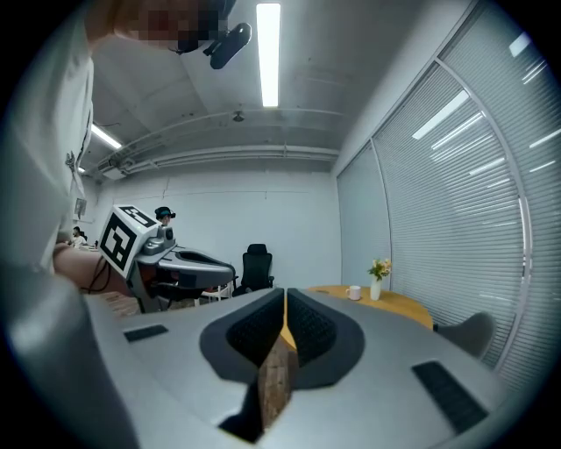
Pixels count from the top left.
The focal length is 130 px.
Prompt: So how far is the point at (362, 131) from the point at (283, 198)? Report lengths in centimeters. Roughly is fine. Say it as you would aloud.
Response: One hundred seventy-four centimetres.

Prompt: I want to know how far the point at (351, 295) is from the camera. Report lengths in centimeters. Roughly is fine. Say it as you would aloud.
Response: Eighty-seven centimetres.

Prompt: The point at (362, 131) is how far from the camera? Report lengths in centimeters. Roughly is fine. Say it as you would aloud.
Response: One hundred forty-five centimetres.

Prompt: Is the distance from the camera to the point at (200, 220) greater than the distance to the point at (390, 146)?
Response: Yes.

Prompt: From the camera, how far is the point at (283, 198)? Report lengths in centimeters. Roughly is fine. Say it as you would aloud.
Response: Two hundred fifty-seven centimetres.

